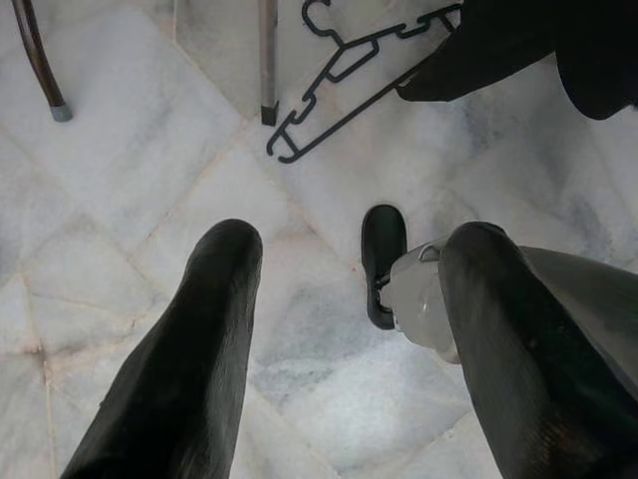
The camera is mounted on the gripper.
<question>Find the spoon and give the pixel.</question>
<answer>I can't tell, because I don't see any spoon.</answer>
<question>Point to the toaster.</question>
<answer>No toaster in view, so I can't say.</answer>
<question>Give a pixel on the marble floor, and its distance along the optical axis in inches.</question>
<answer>(131, 151), 24.3 inches</answer>
